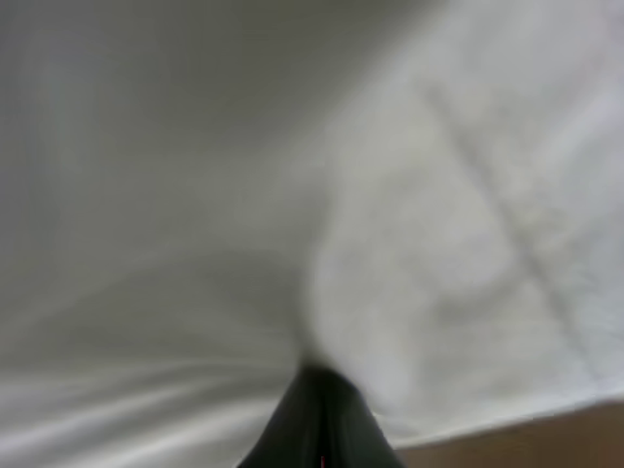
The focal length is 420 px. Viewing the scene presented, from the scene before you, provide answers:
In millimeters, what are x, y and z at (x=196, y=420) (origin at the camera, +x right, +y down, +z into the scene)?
(-28, 45, 103)

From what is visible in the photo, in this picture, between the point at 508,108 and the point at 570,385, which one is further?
the point at 570,385

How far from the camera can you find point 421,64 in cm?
6.1

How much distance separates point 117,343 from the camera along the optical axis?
92mm

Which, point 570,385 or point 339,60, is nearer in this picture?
point 339,60

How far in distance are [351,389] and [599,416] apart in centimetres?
6.2

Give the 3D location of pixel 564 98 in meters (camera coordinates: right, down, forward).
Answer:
(0.038, -0.020, 0.062)

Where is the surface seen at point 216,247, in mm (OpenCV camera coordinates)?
(-18, 3, 78)

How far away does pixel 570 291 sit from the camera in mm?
80

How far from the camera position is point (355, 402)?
0.074 m

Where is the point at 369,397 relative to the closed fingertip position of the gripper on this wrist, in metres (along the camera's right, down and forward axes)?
(0.011, 0.003, 0.002)

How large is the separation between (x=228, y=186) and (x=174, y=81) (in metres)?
0.018

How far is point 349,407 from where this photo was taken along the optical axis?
7.1 cm

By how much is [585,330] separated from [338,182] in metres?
0.060

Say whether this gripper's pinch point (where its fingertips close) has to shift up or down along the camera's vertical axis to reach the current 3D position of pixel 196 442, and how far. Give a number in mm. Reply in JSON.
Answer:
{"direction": "down", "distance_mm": 18}

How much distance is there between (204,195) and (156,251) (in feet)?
0.052

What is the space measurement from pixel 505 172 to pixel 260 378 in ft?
0.219

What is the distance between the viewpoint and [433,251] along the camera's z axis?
0.253 feet

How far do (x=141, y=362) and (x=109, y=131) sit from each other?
5.3 centimetres

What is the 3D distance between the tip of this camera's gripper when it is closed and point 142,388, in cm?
4.1

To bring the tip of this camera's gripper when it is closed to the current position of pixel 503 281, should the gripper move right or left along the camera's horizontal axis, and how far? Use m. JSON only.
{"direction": "right", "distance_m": 0.035}

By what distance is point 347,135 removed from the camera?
0.067 meters

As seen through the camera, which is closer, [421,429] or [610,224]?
[610,224]

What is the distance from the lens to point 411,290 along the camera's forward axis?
0.082 meters

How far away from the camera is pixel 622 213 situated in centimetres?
7.1
